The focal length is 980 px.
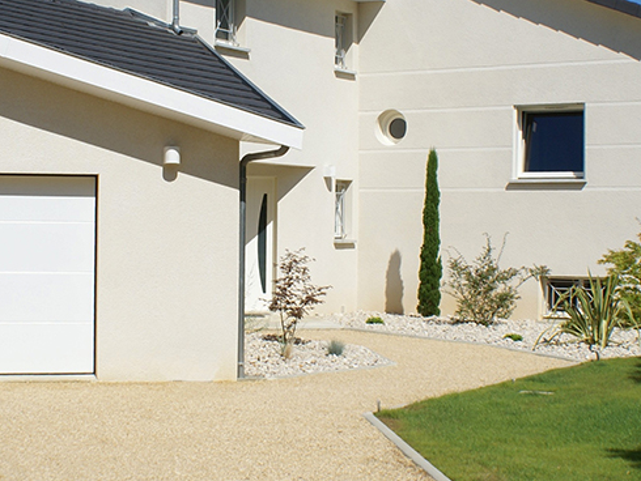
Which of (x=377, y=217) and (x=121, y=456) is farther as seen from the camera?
(x=377, y=217)

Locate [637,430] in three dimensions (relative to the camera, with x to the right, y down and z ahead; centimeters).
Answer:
(251, 152, 826)

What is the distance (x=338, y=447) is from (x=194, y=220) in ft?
10.8

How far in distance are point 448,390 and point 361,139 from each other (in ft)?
26.5

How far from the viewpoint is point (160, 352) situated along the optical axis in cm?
993

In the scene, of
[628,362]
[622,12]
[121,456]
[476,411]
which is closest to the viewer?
[121,456]

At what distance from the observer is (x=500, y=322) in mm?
16258

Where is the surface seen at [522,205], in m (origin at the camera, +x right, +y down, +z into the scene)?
(3.29, -0.58, 16.71)

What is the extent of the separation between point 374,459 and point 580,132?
34.9 ft

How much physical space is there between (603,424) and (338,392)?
2586 millimetres

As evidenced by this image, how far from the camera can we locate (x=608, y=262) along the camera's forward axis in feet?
51.2

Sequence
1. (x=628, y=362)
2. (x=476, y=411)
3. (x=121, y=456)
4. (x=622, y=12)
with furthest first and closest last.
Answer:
(x=622, y=12), (x=628, y=362), (x=476, y=411), (x=121, y=456)

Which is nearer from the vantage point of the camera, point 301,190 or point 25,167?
point 25,167

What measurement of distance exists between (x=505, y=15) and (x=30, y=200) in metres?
9.89

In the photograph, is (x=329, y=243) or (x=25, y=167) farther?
(x=329, y=243)

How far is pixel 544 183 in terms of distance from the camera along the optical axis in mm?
16599

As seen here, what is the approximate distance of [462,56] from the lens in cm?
1709

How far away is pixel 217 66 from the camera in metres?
11.5

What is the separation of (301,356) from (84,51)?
4.61 meters

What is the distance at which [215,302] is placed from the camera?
10069 millimetres

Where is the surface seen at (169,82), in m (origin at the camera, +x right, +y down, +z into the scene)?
(-1.51, -1.58, 9.70)

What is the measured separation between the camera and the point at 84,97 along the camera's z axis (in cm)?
968

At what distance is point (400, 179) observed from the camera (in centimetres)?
1748
